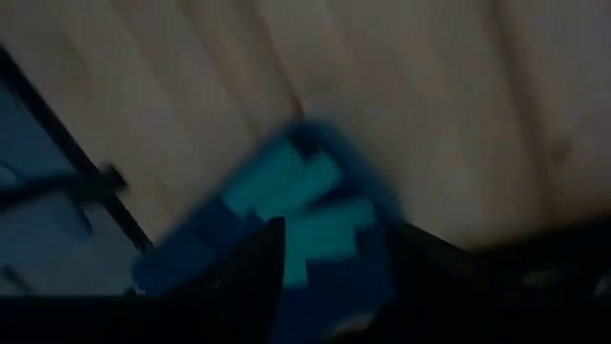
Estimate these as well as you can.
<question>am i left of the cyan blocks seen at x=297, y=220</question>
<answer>no</answer>
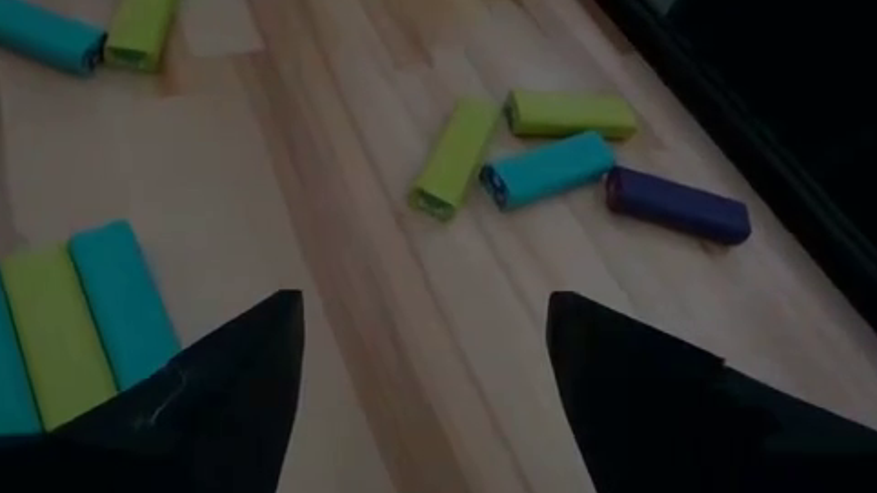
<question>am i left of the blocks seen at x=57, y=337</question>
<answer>no</answer>
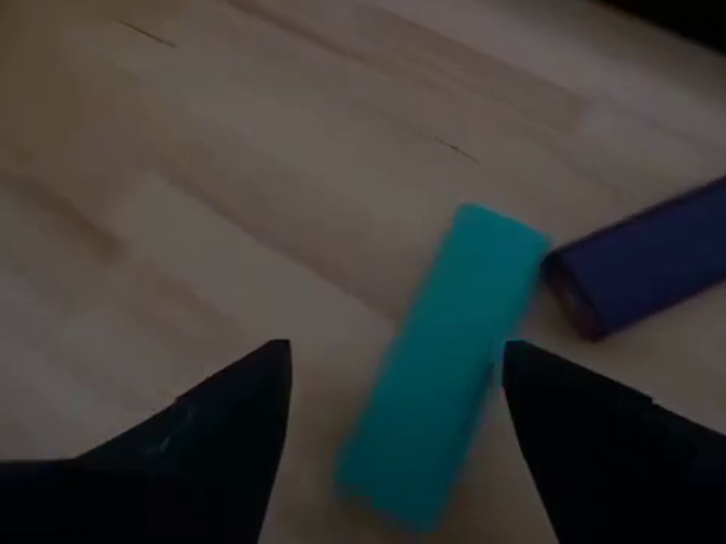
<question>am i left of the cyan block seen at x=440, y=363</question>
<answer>yes</answer>
